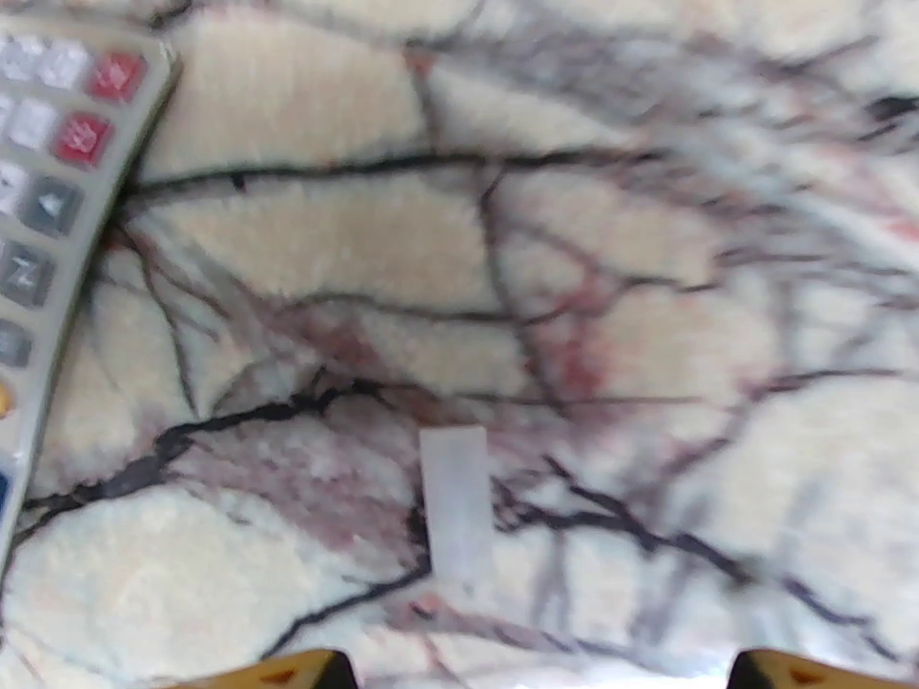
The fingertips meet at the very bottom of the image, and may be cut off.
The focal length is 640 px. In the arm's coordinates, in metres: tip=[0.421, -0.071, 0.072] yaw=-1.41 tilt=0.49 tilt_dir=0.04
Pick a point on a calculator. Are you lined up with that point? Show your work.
Calculator: at (76, 91)
Where the gripper would land: (493, 555)
Gap right in the image ≈ -0.116 m
Gap up in the image ≈ 0.119 m
Image right, in the arm's axes = (cos(yaw), sin(yaw)) = (cos(-1.41), sin(-1.41)) = (0.160, -0.987)
Image up, in the arm's axes = (-sin(yaw), cos(yaw)) = (0.987, 0.160)
Move = gap right × image right + gap up × image up = -0.116 × (0.160, -0.987) + 0.119 × (0.987, 0.160) = (0.099, 0.134) m
Target = tip + move = (0.421, -0.071) + (0.099, 0.134) = (0.520, 0.063) m
Length of the move = √(0.099² + 0.134²) = 0.167 m
Lined up (within 0.02 m)? 0.167 ≥ 0.02, so no
